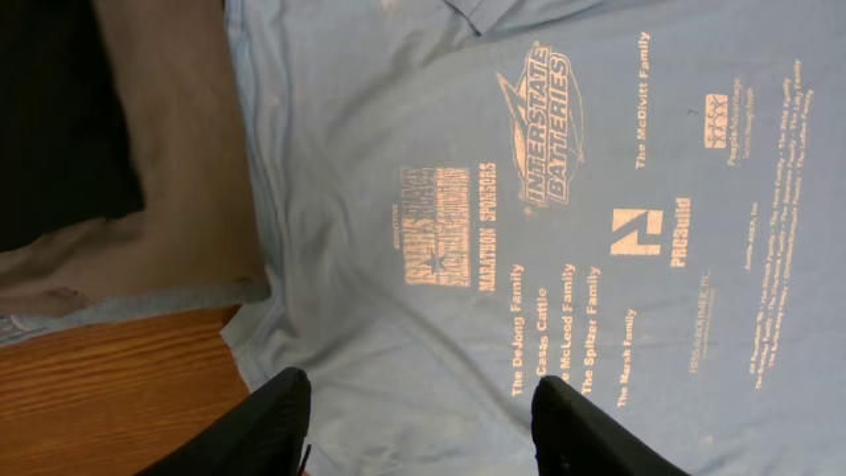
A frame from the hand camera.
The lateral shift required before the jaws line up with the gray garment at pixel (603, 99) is 134 mm to the right.
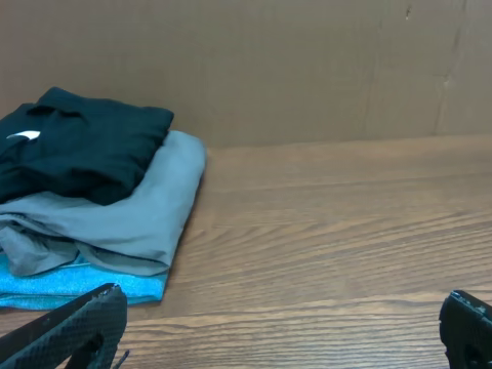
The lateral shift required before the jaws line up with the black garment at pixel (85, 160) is 197 mm to the left.
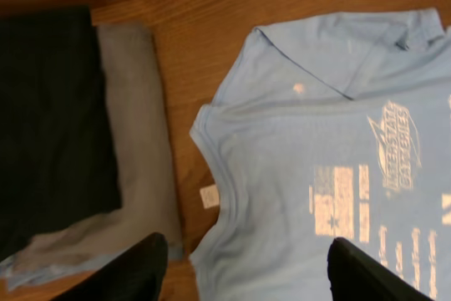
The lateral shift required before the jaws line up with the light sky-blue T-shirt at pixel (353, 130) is 137 mm to the right.
